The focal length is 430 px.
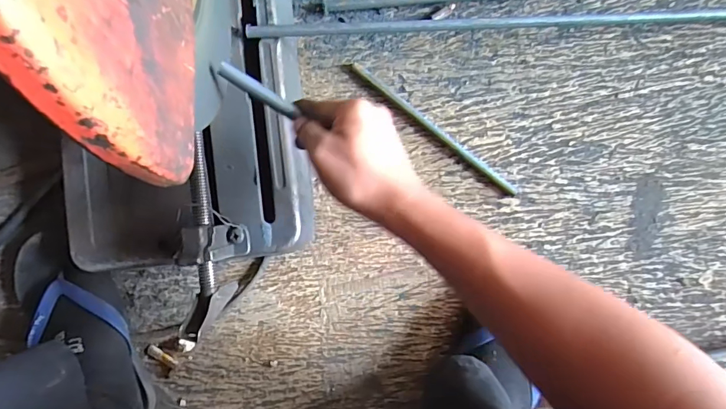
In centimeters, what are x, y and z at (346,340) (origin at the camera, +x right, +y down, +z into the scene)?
(-2.1, 16.5, 52.6)

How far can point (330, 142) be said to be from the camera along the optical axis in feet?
0.987

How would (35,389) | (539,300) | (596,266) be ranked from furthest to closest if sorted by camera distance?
(596,266)
(35,389)
(539,300)

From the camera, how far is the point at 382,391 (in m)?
0.526

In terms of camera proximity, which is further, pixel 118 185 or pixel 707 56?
pixel 707 56

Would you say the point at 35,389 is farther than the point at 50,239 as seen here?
No

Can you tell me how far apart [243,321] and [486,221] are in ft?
1.053

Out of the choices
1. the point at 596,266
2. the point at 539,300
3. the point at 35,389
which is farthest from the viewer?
the point at 596,266

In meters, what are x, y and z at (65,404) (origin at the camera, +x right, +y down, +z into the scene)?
(-0.268, 0.180, 0.389)

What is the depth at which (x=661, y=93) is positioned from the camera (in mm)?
521

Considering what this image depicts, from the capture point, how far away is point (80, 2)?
0.519 feet

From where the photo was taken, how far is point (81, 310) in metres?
0.482

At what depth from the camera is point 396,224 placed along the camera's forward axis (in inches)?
11.49

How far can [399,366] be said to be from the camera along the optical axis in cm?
52.4

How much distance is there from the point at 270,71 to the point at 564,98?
1.152 ft

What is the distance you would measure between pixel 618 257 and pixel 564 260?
6.5 centimetres

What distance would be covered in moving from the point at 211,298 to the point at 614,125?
1.639 feet

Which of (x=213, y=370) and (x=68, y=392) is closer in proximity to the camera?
(x=68, y=392)

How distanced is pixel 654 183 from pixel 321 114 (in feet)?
1.413

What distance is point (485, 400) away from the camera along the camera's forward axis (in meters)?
0.318

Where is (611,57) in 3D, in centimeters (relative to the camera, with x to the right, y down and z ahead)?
(30.3, -18.0, 52.5)

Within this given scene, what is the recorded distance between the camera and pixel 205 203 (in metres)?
0.432

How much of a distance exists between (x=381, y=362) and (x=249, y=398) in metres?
0.166
